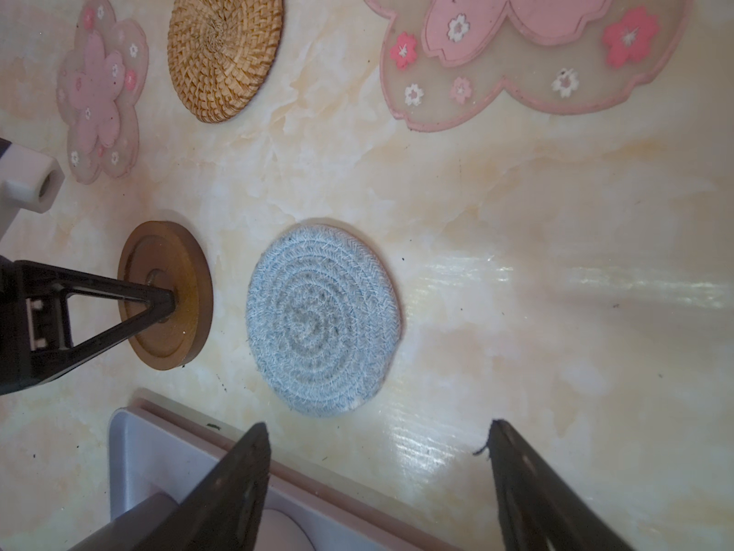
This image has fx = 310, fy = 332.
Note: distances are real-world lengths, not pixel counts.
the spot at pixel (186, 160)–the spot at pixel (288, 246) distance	12.2 cm
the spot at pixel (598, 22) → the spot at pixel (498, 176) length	6.3 cm
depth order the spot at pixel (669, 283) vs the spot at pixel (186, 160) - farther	the spot at pixel (186, 160)
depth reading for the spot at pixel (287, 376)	19.5 cm
